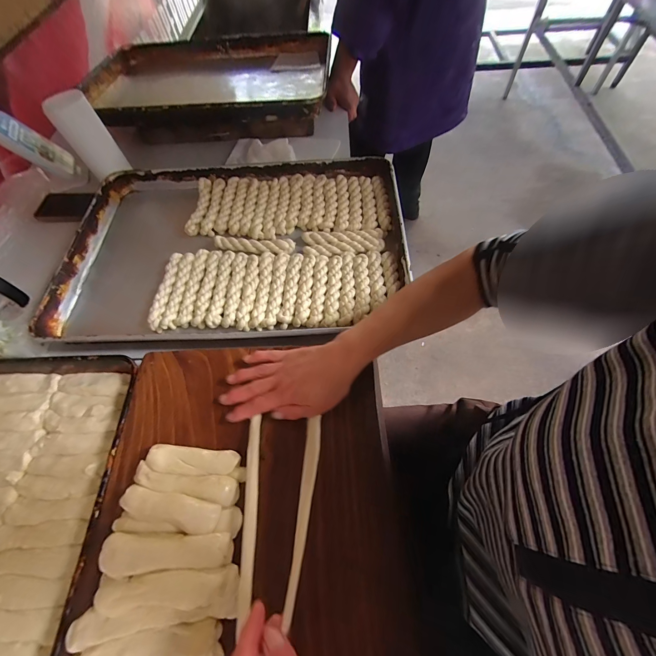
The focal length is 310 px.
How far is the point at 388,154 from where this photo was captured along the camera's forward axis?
45.08 inches

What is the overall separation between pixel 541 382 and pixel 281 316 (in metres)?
1.162

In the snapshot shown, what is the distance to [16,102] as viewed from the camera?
2.452 feet

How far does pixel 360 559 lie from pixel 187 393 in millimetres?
289

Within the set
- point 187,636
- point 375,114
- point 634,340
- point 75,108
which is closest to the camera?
point 634,340

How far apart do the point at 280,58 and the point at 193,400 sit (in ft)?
3.228

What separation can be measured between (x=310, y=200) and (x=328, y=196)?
0.039 m

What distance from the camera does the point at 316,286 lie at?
0.522m

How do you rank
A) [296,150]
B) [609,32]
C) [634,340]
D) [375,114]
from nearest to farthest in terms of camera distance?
[634,340], [296,150], [375,114], [609,32]

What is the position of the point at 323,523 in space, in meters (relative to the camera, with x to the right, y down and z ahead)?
(-0.005, 0.221, 0.350)

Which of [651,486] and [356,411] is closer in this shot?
[651,486]

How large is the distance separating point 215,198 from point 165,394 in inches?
16.79

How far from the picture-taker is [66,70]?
0.873 meters

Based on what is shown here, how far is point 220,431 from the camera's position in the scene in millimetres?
397

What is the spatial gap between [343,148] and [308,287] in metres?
0.471

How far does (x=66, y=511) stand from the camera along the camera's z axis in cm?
38.3

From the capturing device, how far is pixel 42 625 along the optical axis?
1.095 feet

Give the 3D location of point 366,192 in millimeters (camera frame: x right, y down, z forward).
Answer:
(77, -272, 623)

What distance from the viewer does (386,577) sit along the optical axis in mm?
336

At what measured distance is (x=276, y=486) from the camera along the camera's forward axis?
385 millimetres

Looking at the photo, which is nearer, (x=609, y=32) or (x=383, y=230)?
(x=383, y=230)

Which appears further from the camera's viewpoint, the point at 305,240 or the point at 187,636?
the point at 305,240

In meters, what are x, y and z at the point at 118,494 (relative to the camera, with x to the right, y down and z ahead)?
(-0.244, 0.194, 0.360)
